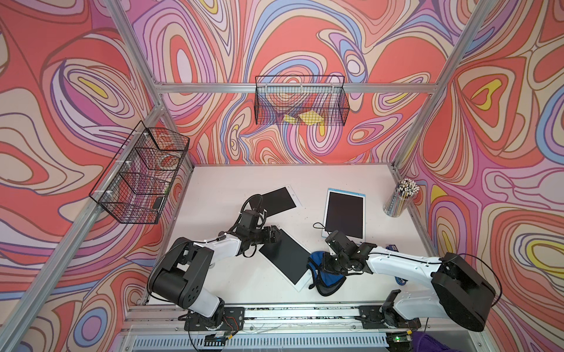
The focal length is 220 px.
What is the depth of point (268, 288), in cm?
83.0
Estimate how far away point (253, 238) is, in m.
0.781
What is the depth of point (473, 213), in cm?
75.6
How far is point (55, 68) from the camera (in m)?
0.529
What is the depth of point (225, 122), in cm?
106.3
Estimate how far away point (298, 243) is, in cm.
93.1
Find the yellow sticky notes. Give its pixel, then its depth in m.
(309, 117), 0.923 m
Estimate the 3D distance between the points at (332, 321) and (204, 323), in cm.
43.3
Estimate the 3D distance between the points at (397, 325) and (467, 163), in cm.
61.2
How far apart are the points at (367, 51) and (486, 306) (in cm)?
86.8
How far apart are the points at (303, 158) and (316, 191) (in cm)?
24.7
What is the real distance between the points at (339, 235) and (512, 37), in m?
0.776
